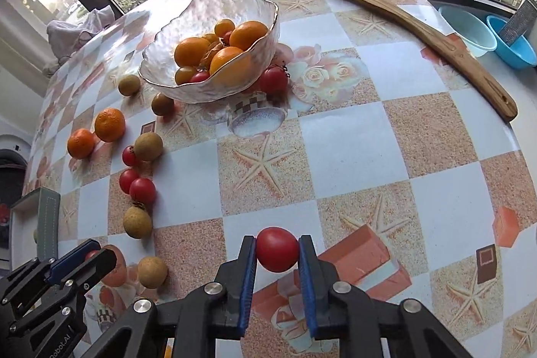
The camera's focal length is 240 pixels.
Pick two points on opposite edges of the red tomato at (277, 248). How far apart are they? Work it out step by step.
Physical size ≈ 2.3 cm
Endpoints: (277, 227), (277, 273)
Apparent size = 273 − 227 = 46 px
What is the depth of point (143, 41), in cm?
26.6
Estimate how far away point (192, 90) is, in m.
0.152
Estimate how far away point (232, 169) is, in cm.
17.1
